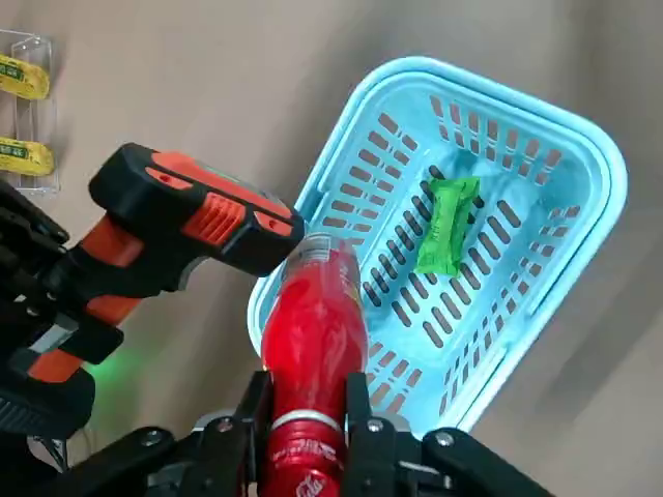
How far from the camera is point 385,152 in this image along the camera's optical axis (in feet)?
1.436

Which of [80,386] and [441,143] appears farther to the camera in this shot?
[441,143]

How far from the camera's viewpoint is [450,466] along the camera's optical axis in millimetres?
93

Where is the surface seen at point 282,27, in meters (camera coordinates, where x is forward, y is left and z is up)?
(0.593, 0.075, 0.332)

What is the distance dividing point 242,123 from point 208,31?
172 mm

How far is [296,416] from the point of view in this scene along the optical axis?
0.123 m

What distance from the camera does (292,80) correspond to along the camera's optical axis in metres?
0.587

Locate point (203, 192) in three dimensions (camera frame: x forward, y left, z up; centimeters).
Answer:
(18.7, 6.0, 2.7)

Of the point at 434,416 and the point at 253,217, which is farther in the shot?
the point at 434,416

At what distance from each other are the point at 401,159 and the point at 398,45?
168 millimetres

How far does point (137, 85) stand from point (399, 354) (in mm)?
644

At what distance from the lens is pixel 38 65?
81.7cm

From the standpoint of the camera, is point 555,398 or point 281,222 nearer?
point 281,222

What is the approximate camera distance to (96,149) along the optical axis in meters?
0.759

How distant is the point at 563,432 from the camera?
0.455 m

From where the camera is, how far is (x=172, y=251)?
19.5 centimetres

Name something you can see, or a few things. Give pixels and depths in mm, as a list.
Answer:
- snack (444, 224): 461 mm

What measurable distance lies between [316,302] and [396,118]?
29.0 centimetres
